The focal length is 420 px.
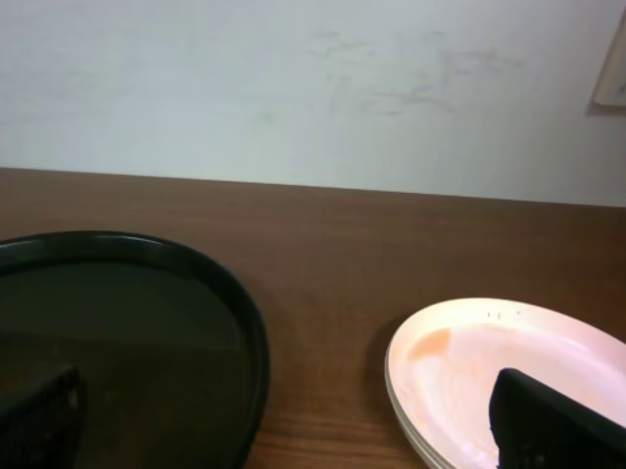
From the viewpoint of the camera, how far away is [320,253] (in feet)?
1.538

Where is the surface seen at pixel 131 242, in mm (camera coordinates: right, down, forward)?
(-188, 9, 426)

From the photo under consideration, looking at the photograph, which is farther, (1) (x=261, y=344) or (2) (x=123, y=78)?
(2) (x=123, y=78)

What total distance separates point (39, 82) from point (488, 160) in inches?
25.38

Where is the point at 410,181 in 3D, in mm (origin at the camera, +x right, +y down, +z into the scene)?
(142, -78, 633)

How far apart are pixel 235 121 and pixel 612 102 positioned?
495 millimetres

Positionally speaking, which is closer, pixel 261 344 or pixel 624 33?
pixel 261 344

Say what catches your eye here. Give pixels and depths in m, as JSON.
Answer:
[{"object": "top plate", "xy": [504, 347], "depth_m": 0.350}]

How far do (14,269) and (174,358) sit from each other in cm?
21.6

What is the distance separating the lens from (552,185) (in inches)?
24.69

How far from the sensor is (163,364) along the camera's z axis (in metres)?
0.312

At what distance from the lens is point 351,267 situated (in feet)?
1.473

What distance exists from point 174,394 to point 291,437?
88mm

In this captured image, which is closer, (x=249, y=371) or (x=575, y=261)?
(x=249, y=371)

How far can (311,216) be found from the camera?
0.546m

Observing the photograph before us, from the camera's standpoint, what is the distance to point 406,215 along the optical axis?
56.6 centimetres

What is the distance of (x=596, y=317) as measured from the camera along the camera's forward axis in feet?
1.318

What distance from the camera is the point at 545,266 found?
1.559 feet
